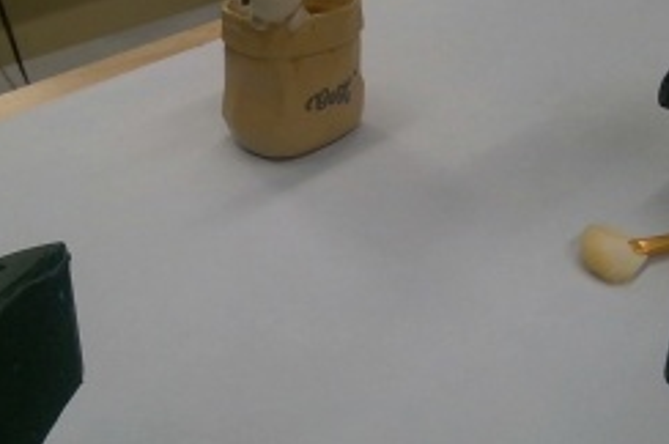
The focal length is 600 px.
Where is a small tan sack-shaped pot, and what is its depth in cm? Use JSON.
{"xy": [294, 89], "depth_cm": 31.5}
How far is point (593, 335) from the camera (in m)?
0.228
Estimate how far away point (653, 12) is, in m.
0.472
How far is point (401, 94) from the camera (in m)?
0.399
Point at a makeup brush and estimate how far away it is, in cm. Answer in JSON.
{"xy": [615, 253], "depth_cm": 24.8}
